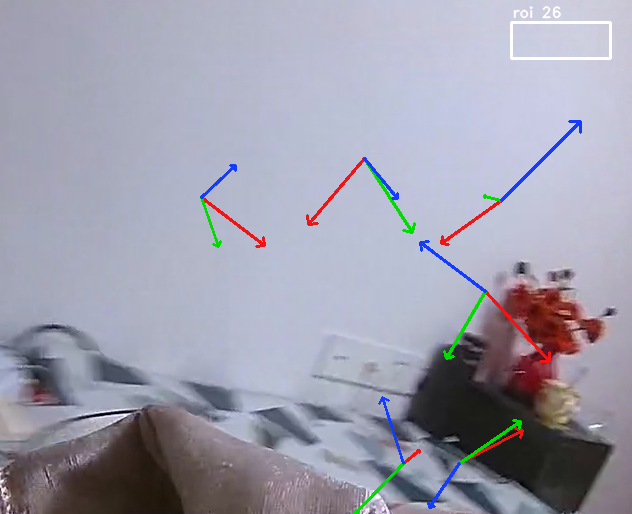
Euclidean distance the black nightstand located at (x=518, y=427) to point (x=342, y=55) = 0.85m
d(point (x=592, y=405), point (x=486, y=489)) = 0.70m
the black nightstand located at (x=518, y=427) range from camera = 1.41m
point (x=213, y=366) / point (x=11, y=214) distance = 0.45m
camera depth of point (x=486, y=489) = 1.32m
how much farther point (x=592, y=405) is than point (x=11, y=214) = 0.88m
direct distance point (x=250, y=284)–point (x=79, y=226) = 0.32m
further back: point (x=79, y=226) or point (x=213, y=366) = point (x=213, y=366)
